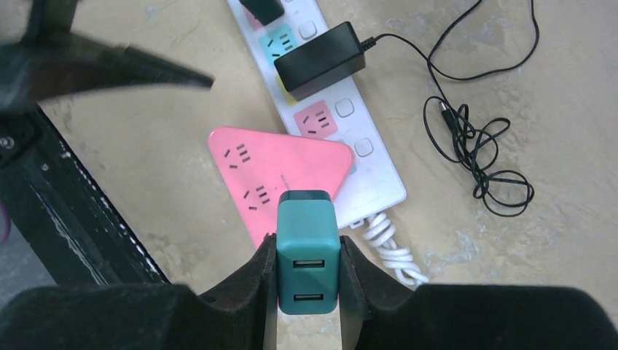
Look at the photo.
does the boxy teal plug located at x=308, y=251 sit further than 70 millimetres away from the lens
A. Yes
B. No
A.

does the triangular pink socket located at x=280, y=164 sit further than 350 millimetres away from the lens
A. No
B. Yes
A.

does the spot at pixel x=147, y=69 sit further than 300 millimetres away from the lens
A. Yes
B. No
B.

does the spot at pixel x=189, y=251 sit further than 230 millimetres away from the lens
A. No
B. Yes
B.

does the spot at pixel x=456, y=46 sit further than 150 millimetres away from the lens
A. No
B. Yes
B.

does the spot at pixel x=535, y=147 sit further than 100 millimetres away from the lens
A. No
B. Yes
B.

